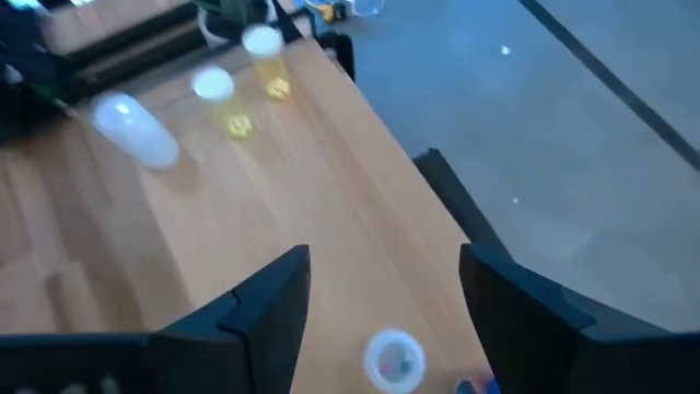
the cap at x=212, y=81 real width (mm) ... 30
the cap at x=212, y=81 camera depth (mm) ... 248
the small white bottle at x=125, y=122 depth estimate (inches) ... 9.6
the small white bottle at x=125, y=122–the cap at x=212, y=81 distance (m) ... 0.067
